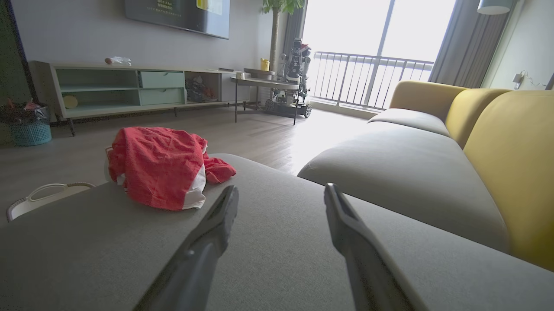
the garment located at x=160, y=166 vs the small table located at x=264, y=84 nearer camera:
the garment
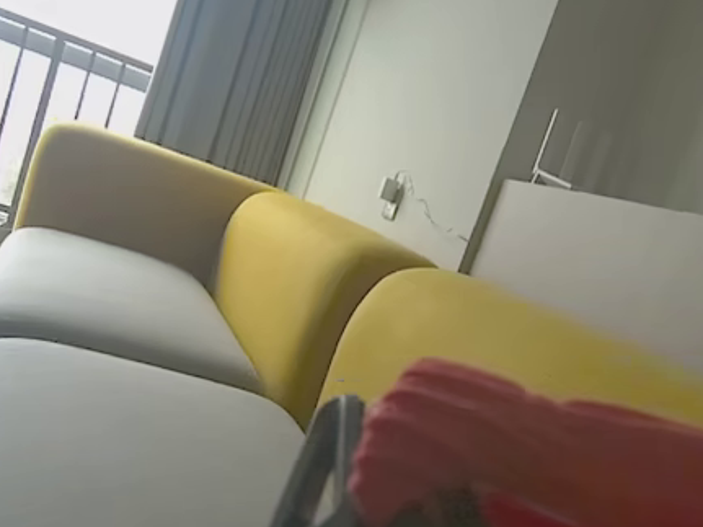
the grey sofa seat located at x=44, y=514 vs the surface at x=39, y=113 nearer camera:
the grey sofa seat located at x=44, y=514
